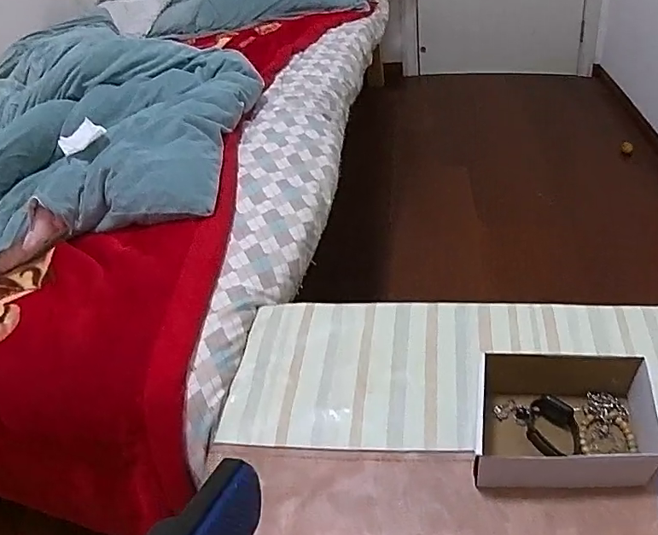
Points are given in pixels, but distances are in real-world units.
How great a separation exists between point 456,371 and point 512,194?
113.8 cm

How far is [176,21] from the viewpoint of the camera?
1945 mm

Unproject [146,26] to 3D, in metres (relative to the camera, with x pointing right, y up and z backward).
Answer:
(-0.826, 1.015, -1.975)

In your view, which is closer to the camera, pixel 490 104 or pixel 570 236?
pixel 570 236

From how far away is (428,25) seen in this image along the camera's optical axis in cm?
224.3

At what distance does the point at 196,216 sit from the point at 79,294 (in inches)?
8.63

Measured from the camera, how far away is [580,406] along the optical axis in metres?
0.504

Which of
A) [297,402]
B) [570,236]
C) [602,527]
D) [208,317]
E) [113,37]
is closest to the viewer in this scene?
[602,527]

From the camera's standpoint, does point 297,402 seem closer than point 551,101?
Yes

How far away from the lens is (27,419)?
60.9cm

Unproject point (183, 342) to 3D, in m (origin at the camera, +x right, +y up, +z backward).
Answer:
(-0.177, -0.086, -0.611)

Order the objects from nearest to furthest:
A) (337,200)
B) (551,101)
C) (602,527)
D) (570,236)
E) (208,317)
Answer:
(602,527), (208,317), (570,236), (337,200), (551,101)

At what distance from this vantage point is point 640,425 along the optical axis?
44.8 cm

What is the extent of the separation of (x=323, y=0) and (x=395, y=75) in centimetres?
77.0

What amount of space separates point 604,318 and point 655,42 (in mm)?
1549

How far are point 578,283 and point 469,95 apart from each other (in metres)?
1.247

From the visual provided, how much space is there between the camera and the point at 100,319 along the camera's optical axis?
25.85 inches

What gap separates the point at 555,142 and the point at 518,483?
164.2 centimetres

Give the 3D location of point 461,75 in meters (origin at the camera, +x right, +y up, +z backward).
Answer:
(0.603, 0.948, -2.380)

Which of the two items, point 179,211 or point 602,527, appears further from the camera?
point 179,211

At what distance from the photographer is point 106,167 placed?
83.3cm

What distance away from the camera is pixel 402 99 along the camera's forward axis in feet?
7.284

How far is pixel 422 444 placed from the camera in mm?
514
